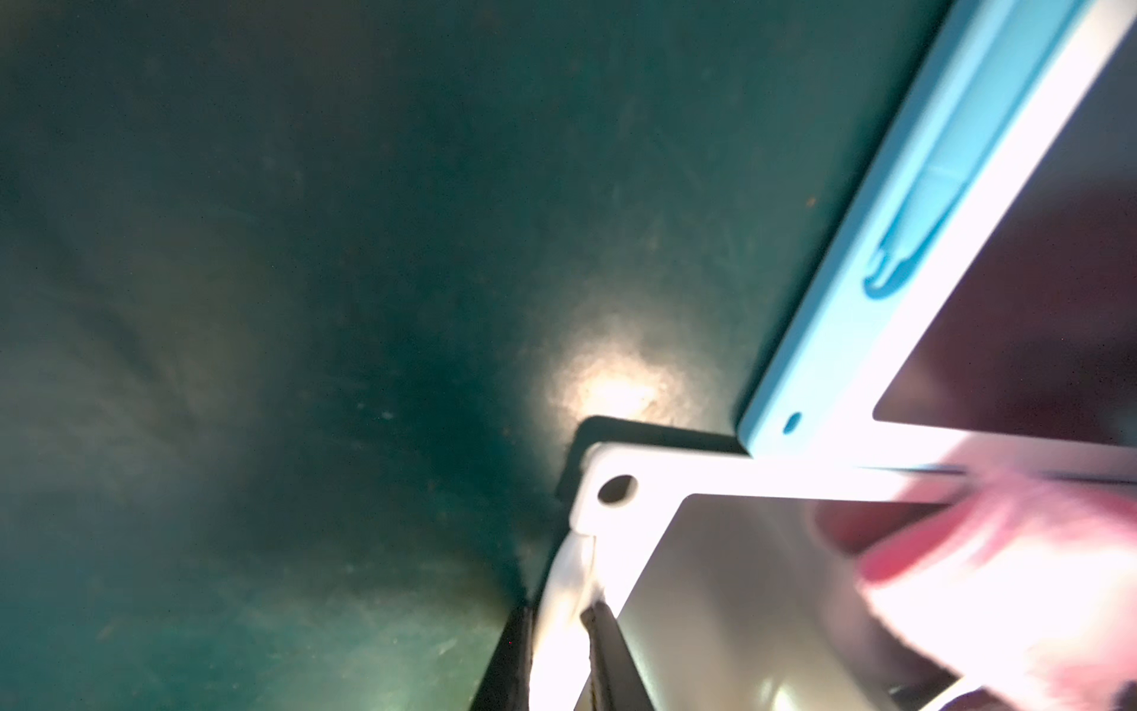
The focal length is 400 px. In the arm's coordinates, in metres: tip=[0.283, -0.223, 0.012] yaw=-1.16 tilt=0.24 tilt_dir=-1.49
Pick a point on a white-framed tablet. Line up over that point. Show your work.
White-framed tablet: at (957, 354)
Going straight down, the gripper lands at: (564, 583)
Error right in the picture ~ 0.084 m
Error up in the picture ~ 0.051 m
Picture right, in the arm's axes = (cos(yaw), sin(yaw)) = (cos(-1.16), sin(-1.16)) = (0.399, -0.917)
Picture up, in the arm's axes = (-sin(yaw), cos(yaw)) = (0.917, 0.399)
Move = error right * picture right + error up * picture up = 0.084 * (0.399, -0.917) + 0.051 * (0.917, 0.399) = (0.080, -0.057) m
New position = tip + move = (0.283, -0.223) + (0.080, -0.057) = (0.363, -0.280) m
Distance to move = sqrt(0.080**2 + (-0.057)**2) = 0.098 m
Lined up already (within 0.02 m)? 0.098 >= 0.02, so no
